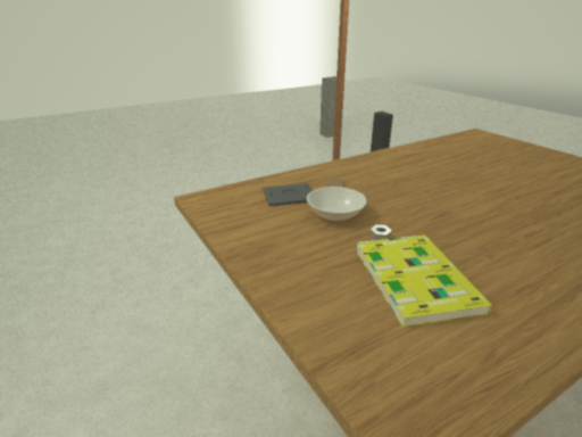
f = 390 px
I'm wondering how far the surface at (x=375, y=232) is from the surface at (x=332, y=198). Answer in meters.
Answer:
0.193
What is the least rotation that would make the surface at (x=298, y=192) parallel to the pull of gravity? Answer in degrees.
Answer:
87
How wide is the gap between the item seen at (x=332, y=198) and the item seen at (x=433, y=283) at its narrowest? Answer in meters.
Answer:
0.094
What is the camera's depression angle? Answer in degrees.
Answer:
29
